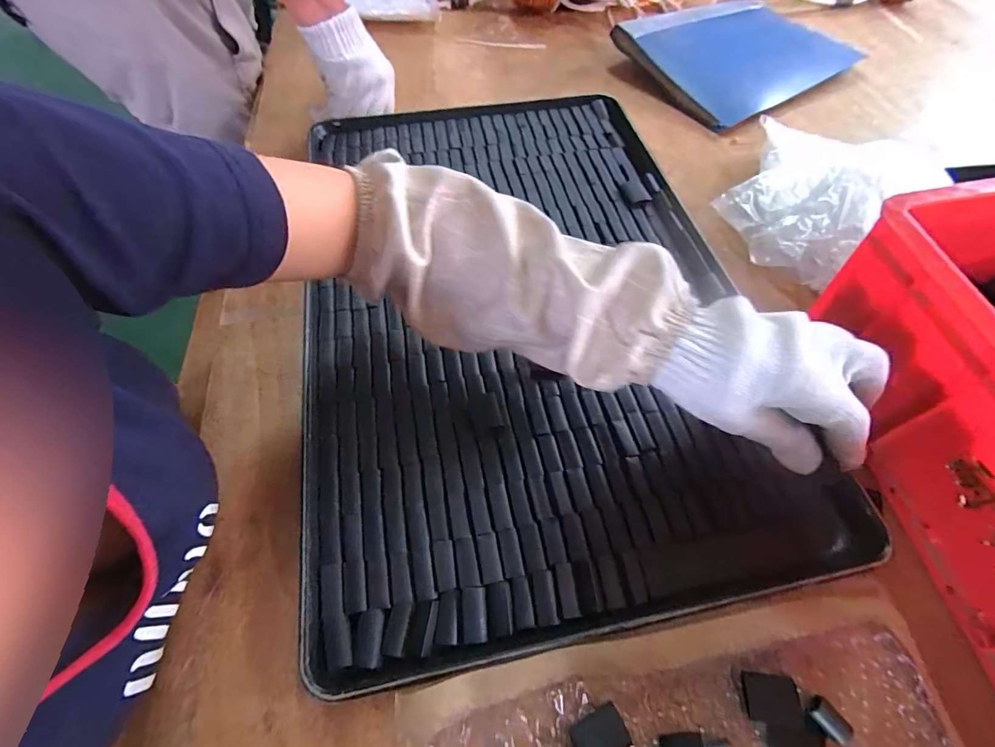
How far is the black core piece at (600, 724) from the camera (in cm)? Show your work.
Edges: (568, 732), (629, 733)
True size ~ 3.6 cm
Size in pixels = sqrt((629 - 568)**2 + (733 - 732)**2) = 61 px
Focal length ~ 440 px
Distance from the camera = focal length * true size / size in pixels = 440 * 3.6 / 61 = 26.0 cm
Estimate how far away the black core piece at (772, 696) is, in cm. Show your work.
Edges: (742, 699), (801, 699)
True size ~ 3.6 cm
Size in pixels = 801 - 742 = 59 px
Distance from the camera = focal length * true size / size in pixels = 440 * 3.6 / 59 = 26.8 cm
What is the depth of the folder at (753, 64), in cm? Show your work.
Edges: (610, 32), (863, 56)
True size ~ 37.8 cm
Size in pixels = sqrt((863 - 610)**2 + (56 - 32)**2) = 254 px
Distance from the camera = focal length * true size / size in pixels = 440 * 37.8 / 254 = 65.5 cm
